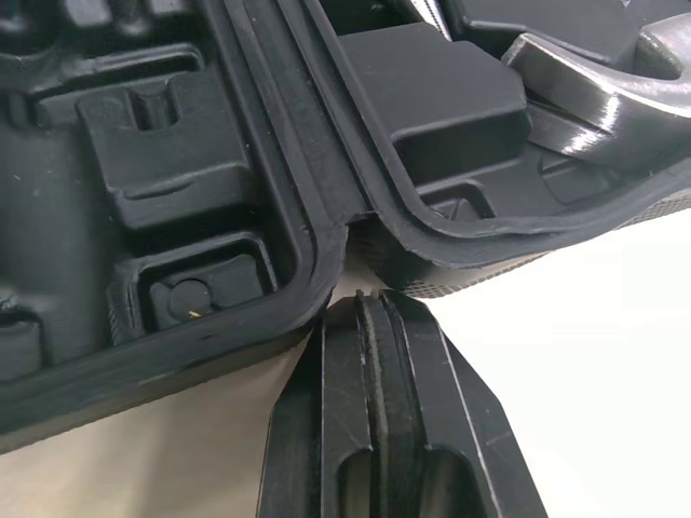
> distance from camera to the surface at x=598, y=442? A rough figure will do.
Estimated at 10 centimeters.
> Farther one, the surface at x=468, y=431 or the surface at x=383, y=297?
That's the surface at x=383, y=297.
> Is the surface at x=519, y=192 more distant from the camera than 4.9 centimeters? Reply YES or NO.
YES
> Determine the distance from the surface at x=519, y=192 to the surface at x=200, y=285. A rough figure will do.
Somewhere around 8 centimeters.
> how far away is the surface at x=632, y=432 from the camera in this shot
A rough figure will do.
10 centimeters from the camera.
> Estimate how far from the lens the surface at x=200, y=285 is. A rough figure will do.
The depth is 9 centimeters.
